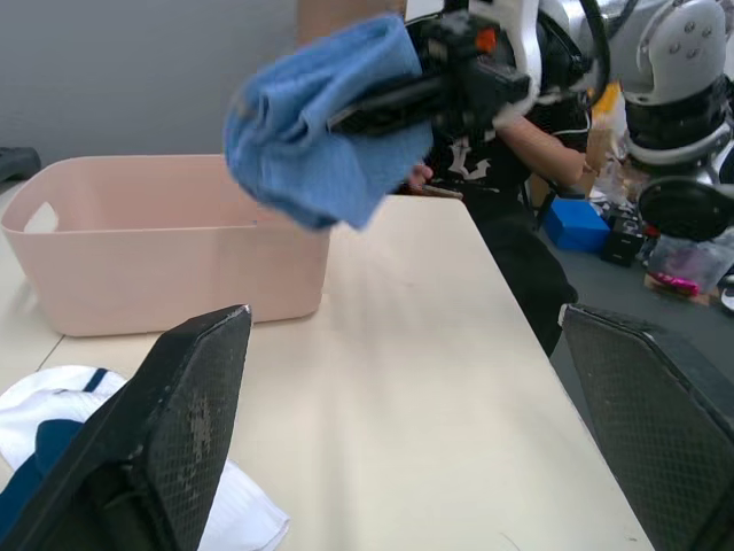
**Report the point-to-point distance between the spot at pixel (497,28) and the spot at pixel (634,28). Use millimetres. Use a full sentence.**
The straight-line distance between the spot at pixel (497,28) and the spot at pixel (634,28) is 91 mm.

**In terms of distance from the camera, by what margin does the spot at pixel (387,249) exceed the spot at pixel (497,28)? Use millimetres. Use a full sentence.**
With the spot at pixel (497,28) set to zero depth, the spot at pixel (387,249) sits at 276 mm.

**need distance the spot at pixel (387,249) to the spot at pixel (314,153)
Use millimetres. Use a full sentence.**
Between the spot at pixel (387,249) and the spot at pixel (314,153), the distance is 292 mm.

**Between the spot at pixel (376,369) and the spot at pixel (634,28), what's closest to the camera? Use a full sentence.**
In the depth comparison of the spot at pixel (376,369) and the spot at pixel (634,28), the closer one is the spot at pixel (634,28).

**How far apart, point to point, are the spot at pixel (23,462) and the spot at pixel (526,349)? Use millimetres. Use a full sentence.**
The actual distance between the spot at pixel (23,462) and the spot at pixel (526,349) is close to 355 mm.

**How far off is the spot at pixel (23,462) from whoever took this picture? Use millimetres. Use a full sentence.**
The photo places the spot at pixel (23,462) at a depth of 252 mm.

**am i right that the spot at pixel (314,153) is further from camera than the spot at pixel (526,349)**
no

